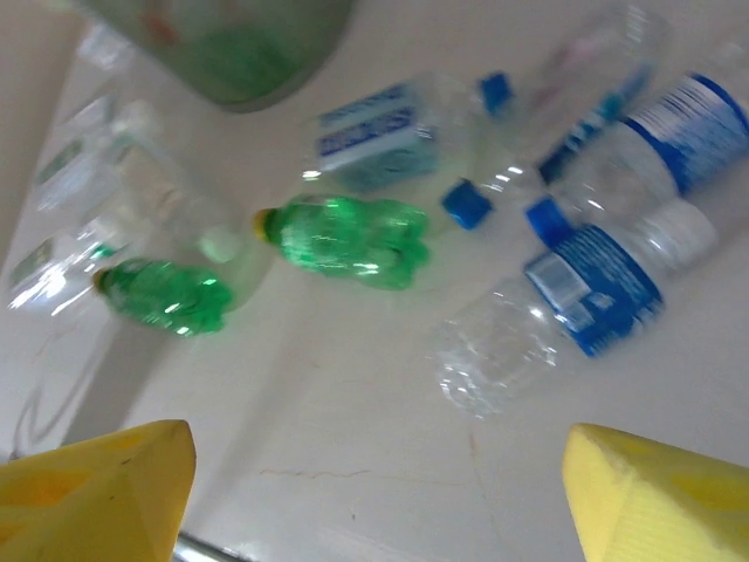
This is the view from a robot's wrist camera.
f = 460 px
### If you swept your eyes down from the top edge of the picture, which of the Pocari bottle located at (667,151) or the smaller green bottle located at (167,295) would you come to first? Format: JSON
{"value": "the Pocari bottle"}

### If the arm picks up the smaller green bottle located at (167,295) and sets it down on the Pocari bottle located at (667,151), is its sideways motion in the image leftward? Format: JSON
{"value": "no"}

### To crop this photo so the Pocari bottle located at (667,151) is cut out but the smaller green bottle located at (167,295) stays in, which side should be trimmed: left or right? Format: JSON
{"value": "right"}

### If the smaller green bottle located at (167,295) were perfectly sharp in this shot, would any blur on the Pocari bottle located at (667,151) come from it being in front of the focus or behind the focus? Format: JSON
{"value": "in front of the focus"}

